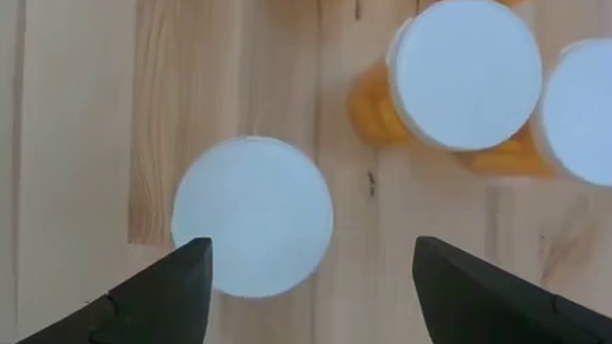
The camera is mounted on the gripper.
L/R of the round white cap @ (609, 119) w.r.t. gripper = Right.
jaw tips to the round white cap @ (609, 119) forward along the gripper's axis = 3.8 centimeters.
gripper line to the round white cap @ (609, 119), vertical (wrist cam) = 2.4 centimeters up.
